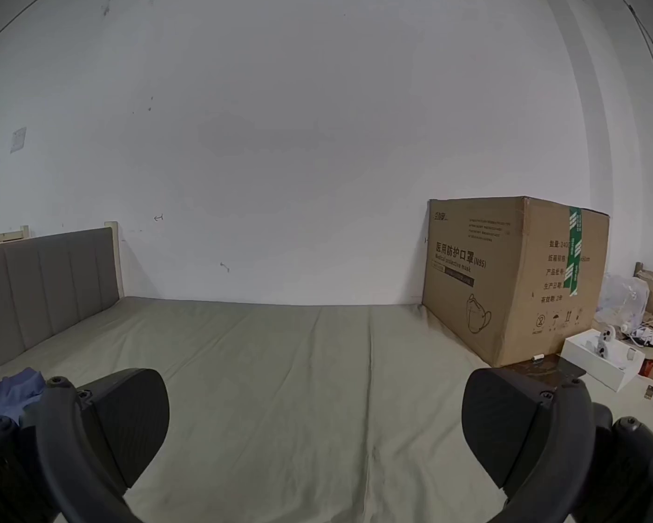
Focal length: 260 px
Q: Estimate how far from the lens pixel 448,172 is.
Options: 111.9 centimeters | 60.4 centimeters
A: 111.9 centimeters
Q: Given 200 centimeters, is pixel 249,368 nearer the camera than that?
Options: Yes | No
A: Yes
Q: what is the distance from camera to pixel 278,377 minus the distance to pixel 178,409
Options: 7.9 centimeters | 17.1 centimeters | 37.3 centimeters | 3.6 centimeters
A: 17.1 centimeters
